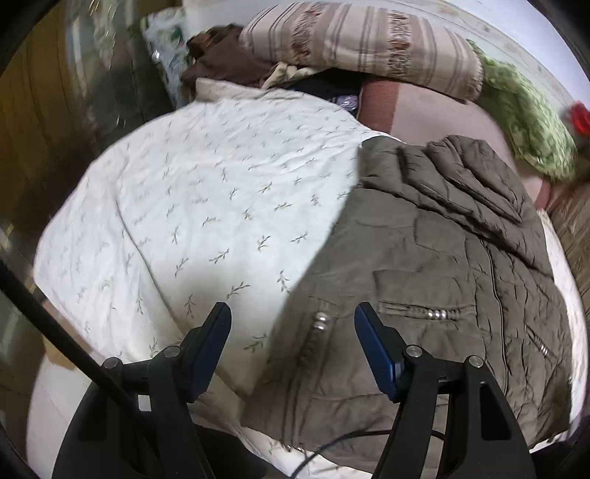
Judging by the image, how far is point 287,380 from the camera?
0.153m

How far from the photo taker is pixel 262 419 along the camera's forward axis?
0.451 feet

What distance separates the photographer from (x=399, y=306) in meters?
0.207

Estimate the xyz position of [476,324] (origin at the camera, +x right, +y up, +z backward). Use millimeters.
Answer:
(212, -91, -188)

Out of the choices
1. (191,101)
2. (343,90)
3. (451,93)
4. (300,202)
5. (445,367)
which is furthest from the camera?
(191,101)

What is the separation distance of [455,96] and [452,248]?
0.570 meters

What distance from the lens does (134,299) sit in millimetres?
203

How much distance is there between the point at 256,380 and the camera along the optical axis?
0.575ft

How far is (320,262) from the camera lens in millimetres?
241

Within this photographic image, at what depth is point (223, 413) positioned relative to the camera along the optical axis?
15.2 cm

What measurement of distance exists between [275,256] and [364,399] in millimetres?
179

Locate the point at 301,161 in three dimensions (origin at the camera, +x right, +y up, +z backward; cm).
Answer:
(1.5, 15.8, -40.2)

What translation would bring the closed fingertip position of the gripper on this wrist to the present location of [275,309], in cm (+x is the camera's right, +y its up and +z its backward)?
(-1.8, -2.9, -9.0)

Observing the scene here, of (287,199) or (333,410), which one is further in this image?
(287,199)

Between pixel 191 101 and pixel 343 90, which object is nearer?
pixel 343 90

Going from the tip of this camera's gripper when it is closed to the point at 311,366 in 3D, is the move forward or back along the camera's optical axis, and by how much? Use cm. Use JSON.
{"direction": "forward", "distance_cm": 3.0}

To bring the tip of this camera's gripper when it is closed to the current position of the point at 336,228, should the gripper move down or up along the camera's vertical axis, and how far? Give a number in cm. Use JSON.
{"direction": "up", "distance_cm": 5.7}

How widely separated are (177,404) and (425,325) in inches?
8.90

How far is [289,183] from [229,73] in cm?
50.9

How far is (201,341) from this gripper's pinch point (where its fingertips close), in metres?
0.062

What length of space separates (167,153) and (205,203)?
215mm

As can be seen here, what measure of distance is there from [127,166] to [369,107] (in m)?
0.669

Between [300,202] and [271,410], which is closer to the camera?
[271,410]

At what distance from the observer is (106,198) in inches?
11.80

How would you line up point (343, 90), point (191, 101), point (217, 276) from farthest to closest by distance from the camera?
point (191, 101) → point (343, 90) → point (217, 276)

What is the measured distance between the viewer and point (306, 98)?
58.1 centimetres

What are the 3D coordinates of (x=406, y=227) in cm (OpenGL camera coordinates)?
(15.4, 2.6, -28.3)
